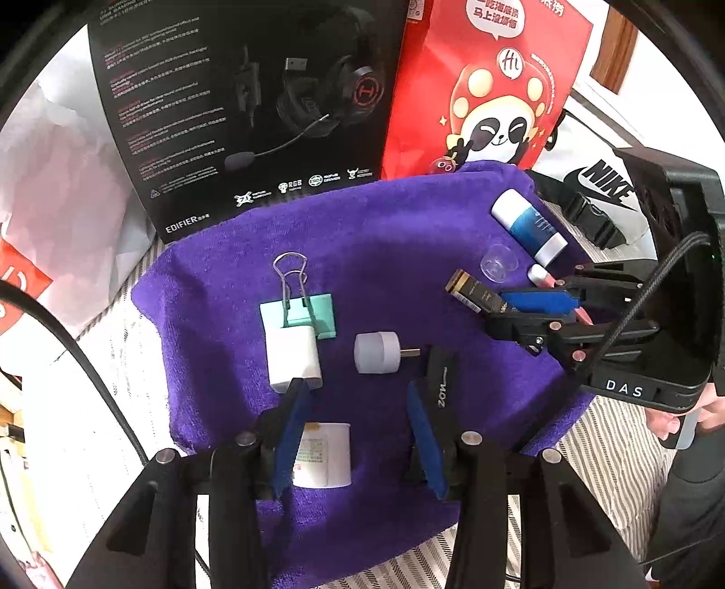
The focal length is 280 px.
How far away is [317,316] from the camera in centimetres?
15.8

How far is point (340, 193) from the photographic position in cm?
18.4

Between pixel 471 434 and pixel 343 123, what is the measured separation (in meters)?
0.215

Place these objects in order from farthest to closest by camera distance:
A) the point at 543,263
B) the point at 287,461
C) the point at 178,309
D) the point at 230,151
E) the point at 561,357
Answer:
the point at 543,263
the point at 230,151
the point at 178,309
the point at 561,357
the point at 287,461

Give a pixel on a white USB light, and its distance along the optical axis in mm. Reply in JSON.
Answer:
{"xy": [376, 358], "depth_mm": 144}

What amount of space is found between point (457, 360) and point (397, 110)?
0.195 metres

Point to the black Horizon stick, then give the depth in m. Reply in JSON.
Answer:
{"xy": [442, 385], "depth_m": 0.147}

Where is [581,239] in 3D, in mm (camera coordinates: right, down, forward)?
(291, -95, 264)

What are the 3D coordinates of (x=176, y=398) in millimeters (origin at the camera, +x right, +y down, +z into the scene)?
(-86, 41, 108)

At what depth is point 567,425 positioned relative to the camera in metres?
0.118

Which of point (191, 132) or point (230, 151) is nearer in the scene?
point (191, 132)

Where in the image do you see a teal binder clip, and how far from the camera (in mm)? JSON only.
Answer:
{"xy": [313, 313], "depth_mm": 156}

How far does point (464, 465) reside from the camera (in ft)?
0.221

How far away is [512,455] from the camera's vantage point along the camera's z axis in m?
0.069

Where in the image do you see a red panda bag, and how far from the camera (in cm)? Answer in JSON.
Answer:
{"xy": [490, 91], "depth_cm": 16.4}

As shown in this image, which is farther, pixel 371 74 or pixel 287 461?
pixel 371 74

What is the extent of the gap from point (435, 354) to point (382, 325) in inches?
1.49

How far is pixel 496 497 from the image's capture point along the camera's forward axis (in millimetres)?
50

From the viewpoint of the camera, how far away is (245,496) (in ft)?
0.171

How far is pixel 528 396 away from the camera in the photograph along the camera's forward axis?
0.158m

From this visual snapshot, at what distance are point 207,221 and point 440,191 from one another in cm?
19.8

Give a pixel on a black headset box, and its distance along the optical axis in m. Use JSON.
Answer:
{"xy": [254, 104], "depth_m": 0.136}

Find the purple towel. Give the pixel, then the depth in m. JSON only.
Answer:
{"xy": [385, 236], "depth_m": 0.208}
